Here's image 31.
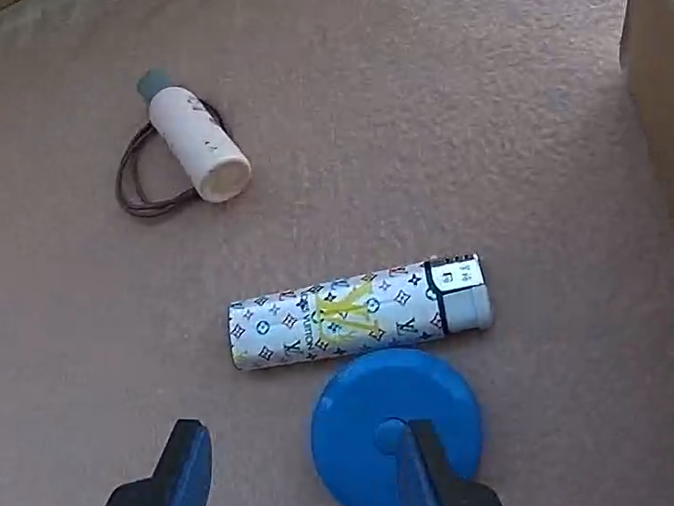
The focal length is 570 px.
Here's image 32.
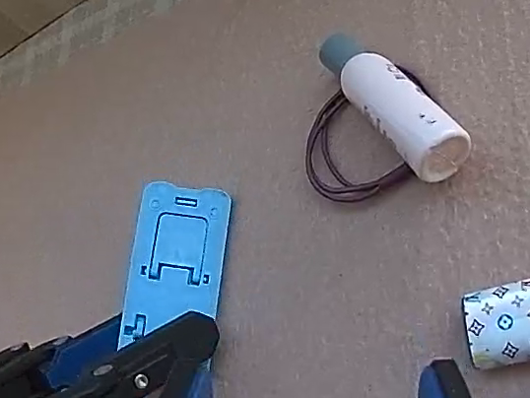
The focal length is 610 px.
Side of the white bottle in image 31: left.
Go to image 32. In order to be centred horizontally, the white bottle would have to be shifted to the left.
